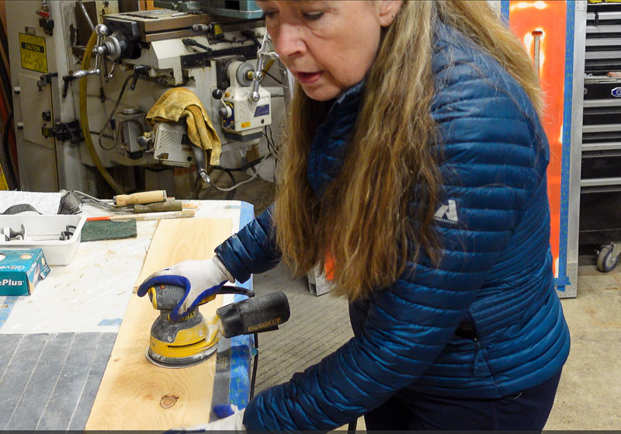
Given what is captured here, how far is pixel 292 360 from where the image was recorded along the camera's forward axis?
7.72ft

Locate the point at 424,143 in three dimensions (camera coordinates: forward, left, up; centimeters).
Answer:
(77, -13, 9)

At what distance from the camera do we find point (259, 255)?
1.23 m

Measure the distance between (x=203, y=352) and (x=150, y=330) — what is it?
0.12 meters

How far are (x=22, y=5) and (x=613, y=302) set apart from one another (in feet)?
9.07

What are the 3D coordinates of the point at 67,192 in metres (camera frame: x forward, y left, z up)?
(1.75, 0.64, 0.06)

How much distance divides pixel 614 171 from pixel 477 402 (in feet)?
7.19

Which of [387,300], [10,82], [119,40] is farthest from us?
[10,82]

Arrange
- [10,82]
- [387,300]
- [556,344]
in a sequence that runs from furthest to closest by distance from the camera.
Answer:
[10,82]
[556,344]
[387,300]

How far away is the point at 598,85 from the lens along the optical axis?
2.69 metres

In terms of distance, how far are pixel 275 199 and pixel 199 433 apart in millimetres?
387

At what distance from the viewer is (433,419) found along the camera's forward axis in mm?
1005

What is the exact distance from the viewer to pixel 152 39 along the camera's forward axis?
2408mm

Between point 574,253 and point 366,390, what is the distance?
6.98 feet

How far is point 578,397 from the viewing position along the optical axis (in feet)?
7.19

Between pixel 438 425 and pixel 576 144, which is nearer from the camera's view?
pixel 438 425

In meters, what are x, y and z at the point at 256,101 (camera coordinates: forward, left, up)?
(2.56, 0.21, 0.44)

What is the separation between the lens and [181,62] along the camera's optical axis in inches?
96.7

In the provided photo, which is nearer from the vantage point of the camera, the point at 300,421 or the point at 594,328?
the point at 300,421

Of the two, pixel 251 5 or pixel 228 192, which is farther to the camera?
pixel 228 192

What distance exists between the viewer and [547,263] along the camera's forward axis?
97 cm

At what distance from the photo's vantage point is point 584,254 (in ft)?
10.3

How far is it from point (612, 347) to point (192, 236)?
66.4 inches
